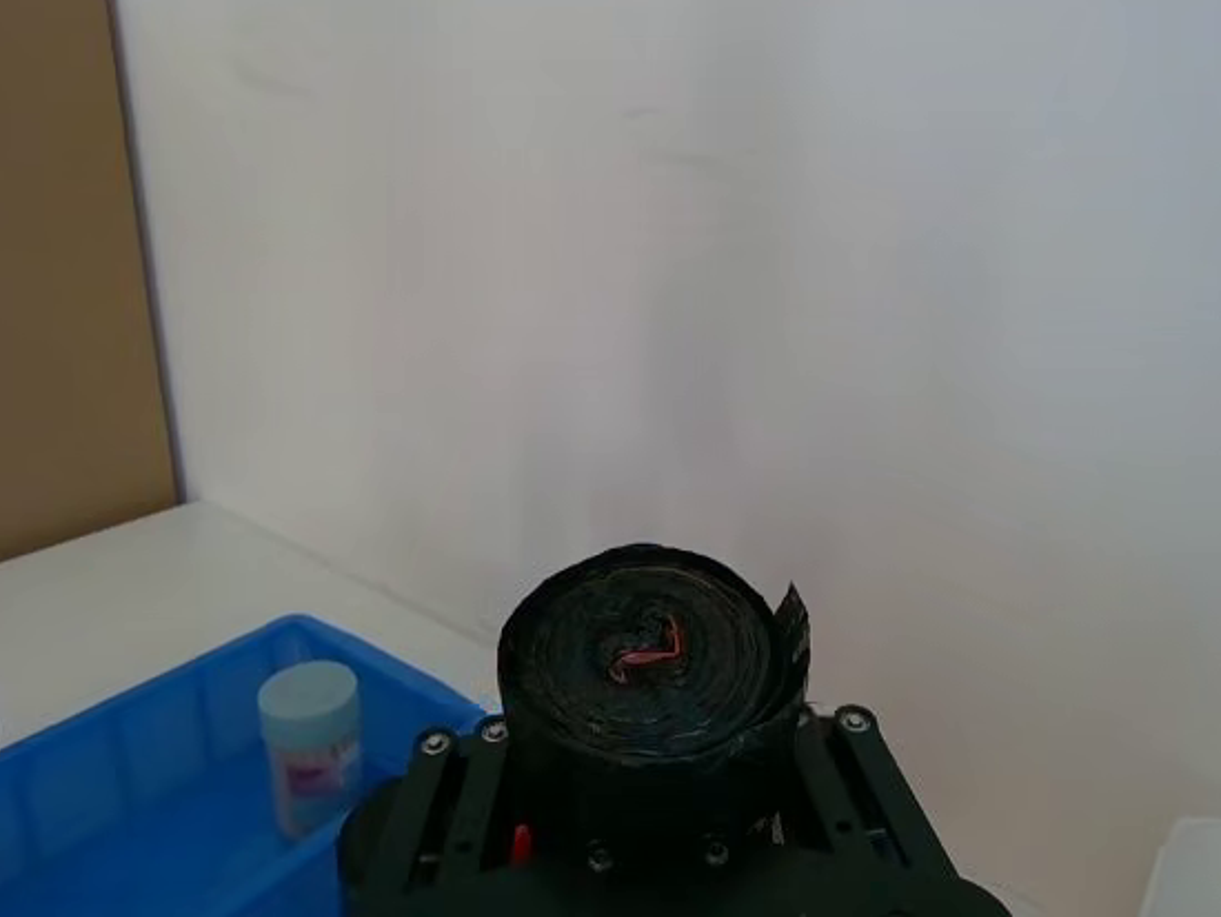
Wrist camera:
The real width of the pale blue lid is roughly 5 centimeters.
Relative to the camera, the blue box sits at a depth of 47 centimeters.
